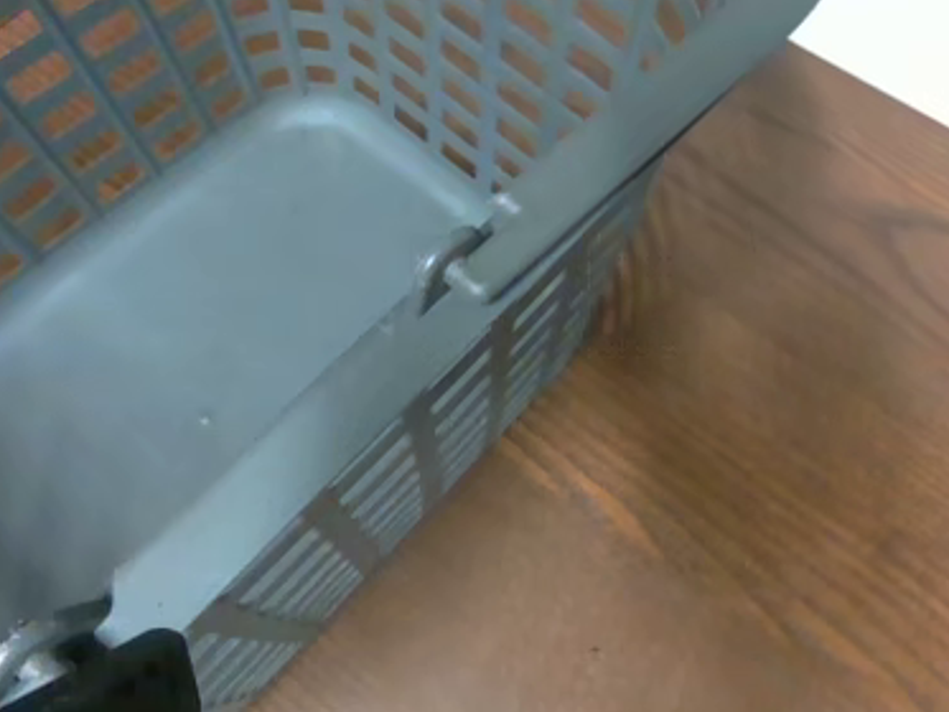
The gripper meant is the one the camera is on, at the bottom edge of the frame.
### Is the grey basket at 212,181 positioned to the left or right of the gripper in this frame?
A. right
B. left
B.

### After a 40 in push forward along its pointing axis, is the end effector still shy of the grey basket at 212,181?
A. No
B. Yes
A.

